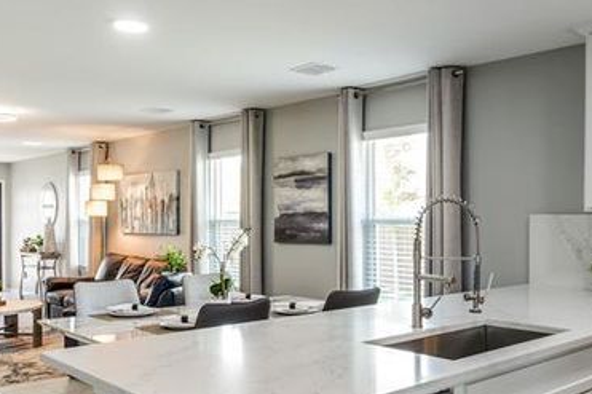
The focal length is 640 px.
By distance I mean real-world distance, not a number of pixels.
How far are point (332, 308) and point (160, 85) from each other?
8.53 ft

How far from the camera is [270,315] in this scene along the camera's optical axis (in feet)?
14.6

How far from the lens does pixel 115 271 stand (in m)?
8.63

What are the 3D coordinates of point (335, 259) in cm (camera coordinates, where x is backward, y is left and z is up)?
(-552, -37, -55)

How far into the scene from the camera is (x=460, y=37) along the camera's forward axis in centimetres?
385

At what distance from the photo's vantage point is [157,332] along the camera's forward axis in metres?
3.91

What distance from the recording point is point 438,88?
179 inches

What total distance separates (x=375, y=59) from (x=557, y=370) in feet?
9.24

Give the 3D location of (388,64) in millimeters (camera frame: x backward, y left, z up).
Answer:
(-4576, -682, 933)

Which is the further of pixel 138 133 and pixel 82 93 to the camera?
pixel 138 133

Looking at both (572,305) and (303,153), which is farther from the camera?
(303,153)

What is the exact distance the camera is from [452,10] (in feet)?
11.1

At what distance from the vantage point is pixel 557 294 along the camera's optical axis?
3519 millimetres

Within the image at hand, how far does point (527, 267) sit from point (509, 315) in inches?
56.4

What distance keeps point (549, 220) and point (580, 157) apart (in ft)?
1.44

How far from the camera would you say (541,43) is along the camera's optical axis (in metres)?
3.89

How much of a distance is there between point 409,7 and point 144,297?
193 inches

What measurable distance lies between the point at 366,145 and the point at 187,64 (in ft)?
5.18

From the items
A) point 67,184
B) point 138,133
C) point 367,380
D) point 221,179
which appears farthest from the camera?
point 67,184

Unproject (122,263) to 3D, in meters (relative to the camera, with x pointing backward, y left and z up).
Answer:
(-8.57, 2.19, -0.90)

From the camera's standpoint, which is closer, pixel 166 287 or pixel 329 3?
pixel 329 3

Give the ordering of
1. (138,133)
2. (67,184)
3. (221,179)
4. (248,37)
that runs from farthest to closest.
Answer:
(67,184)
(138,133)
(221,179)
(248,37)

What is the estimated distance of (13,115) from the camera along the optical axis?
287 inches
